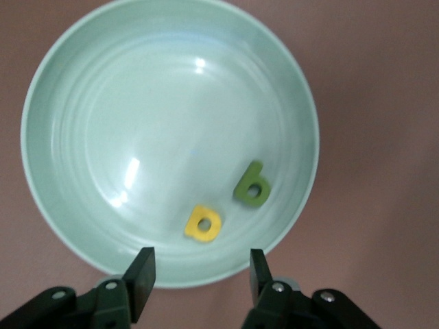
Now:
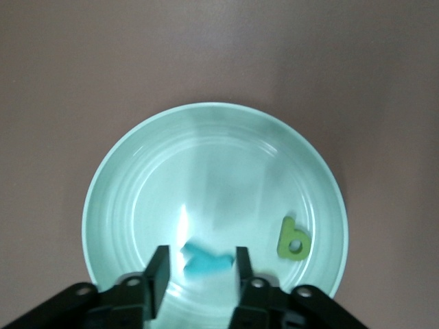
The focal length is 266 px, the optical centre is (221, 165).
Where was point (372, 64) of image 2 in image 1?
[383, 48]
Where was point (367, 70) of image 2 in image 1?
[377, 52]
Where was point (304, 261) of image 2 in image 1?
[256, 210]
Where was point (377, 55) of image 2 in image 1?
[390, 42]
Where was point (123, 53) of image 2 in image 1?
out of view
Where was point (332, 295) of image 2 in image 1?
[273, 246]
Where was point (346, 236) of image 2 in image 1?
[307, 193]
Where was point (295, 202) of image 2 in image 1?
[269, 148]
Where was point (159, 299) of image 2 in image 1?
on the gripper
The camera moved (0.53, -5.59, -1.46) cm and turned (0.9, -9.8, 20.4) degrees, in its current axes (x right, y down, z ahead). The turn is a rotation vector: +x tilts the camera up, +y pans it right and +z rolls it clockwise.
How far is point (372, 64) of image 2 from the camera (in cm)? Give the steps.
Same point in image 1: (383, 48)
Lens distortion: small
Corrected for the turn = (383, 48) rotated by (-0.9, 9.8, -20.4) degrees = (391, -23)
Shift in y = -23 − 64 = -87 px
Pixels from centre = -23 − 165 = -188 px
Depth = (focal length × move down − pixels from centre × move ahead) ÷ shift = (266 × (-5.59) − (-188) × (-1.46)) ÷ (-87) = (-1486.94 − 274.48) ÷ (-87) = -1761.42 ÷ (-87) = 20.2 cm
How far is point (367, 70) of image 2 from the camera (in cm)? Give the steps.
Same point in image 1: (377, 52)
Lens distortion: small
Corrected for the turn = (377, 52) rotated by (-0.9, 9.8, -20.4) degrees = (386, -16)
Shift in y = -16 − 70 = -86 px
Pixels from centre = -16 − 165 = -181 px
Depth = (focal length × move down − pixels from centre × move ahead) ÷ shift = (266 × (-5.59) − (-181) × (-1.46)) ÷ (-86) = (-1486.94 − 264.26) ÷ (-86) = -1751.2 ÷ (-86) = 20.4 cm
